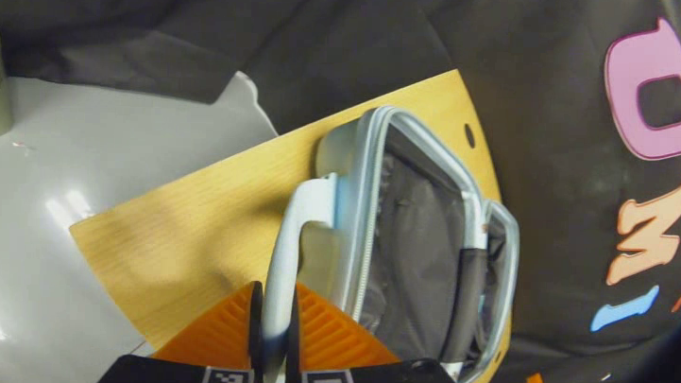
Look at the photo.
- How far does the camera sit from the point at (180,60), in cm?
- That's 66.2 cm.
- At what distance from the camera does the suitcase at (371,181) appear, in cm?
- Somewhere near 17.3 cm.
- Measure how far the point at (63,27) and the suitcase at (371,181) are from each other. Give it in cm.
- About 69.3 cm apart.
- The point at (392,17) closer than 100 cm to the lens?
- yes
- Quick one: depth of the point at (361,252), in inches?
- Roughly 6.3 in from the viewpoint.
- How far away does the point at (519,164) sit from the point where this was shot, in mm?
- I'd estimate 674 mm.
